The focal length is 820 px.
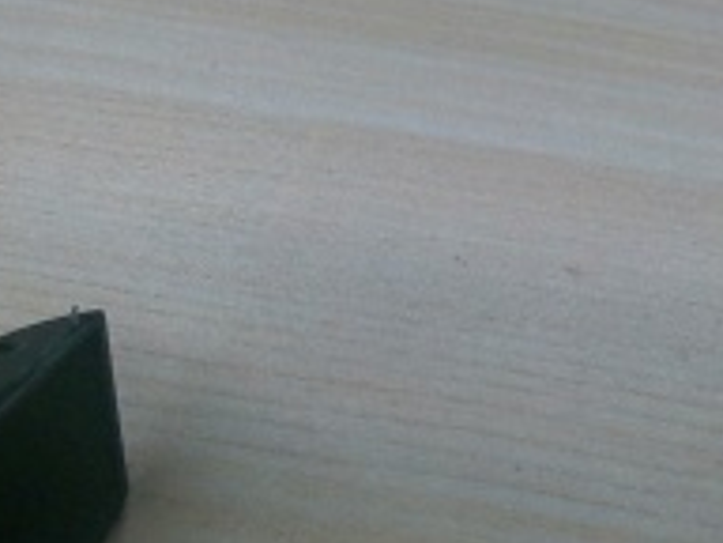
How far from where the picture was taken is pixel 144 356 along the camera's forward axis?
0.351 feet

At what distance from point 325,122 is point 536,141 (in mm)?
31

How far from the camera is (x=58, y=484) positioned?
0.073 m

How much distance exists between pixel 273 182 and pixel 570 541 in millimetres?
63

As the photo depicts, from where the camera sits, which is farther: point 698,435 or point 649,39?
point 649,39

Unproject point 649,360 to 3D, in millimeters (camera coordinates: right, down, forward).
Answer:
(37, 11, 101)

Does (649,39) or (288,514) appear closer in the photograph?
(288,514)

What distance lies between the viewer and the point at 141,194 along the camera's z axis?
119mm

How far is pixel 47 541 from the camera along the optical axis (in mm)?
72

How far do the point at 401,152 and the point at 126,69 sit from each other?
46 mm

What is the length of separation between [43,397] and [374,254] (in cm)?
5.1

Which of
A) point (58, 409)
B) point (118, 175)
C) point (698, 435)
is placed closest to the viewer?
point (58, 409)

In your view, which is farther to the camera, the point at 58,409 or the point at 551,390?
the point at 551,390

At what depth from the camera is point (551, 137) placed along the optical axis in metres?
0.118

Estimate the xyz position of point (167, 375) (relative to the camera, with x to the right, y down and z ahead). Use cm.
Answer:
(-2.4, 1.3, 10.5)

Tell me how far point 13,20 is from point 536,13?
84 mm

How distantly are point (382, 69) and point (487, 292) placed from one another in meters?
0.041

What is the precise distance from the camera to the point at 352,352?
0.105 m

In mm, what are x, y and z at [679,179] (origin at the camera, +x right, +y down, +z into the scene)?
(45, -13, 113)

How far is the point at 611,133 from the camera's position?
11.8cm

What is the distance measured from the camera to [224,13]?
135 millimetres

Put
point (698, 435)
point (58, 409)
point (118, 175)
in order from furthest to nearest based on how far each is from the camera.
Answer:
point (118, 175) > point (698, 435) > point (58, 409)

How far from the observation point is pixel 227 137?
4.83 inches
